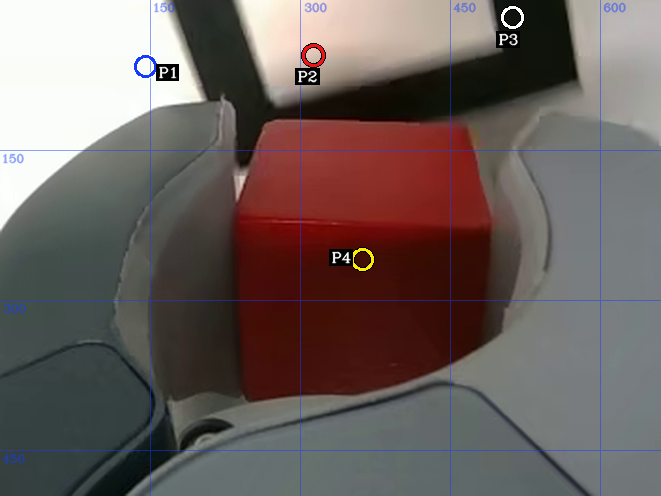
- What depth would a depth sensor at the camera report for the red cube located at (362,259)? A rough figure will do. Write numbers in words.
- twelve centimetres
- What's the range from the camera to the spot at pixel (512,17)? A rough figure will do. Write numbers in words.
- nineteen centimetres
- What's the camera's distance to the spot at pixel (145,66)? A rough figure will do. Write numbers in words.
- nineteen centimetres
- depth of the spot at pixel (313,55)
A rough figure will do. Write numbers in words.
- nineteen centimetres
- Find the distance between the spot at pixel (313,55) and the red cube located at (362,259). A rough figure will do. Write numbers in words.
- nine centimetres
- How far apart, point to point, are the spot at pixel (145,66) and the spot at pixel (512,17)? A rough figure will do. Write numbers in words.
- ten centimetres
